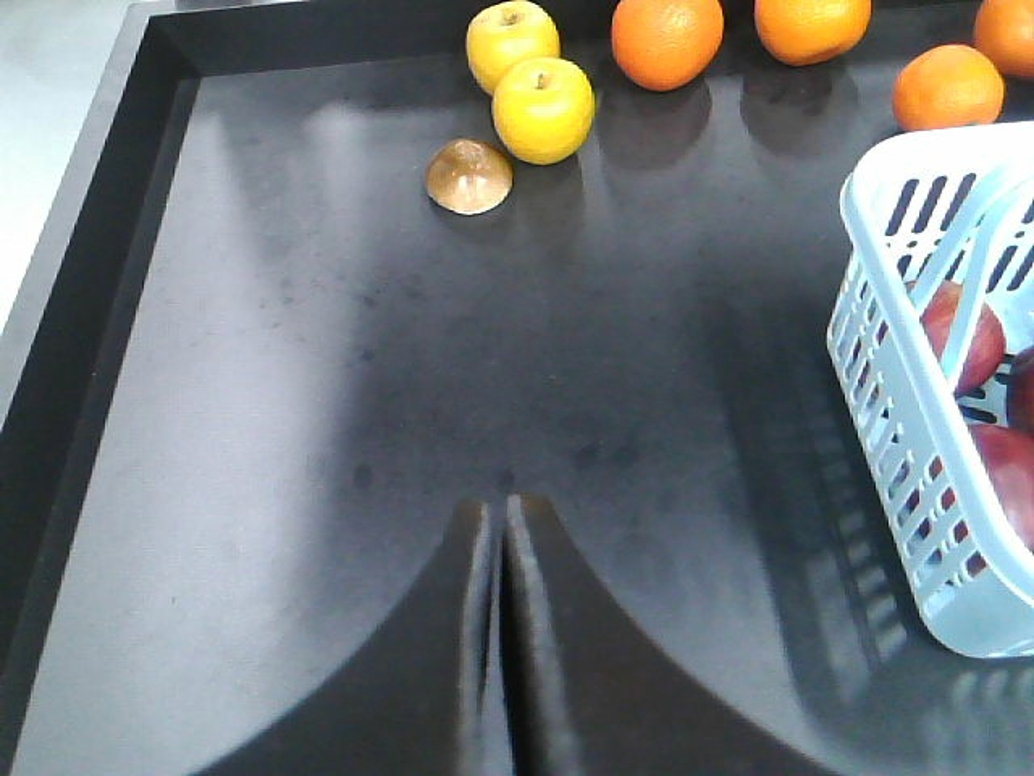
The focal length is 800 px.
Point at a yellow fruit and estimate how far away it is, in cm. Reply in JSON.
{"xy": [543, 104], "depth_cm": 60.6}
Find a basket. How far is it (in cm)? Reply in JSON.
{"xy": [934, 202], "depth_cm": 47.7}
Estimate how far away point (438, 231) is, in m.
0.621
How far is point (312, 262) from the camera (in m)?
0.610
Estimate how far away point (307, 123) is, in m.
0.701
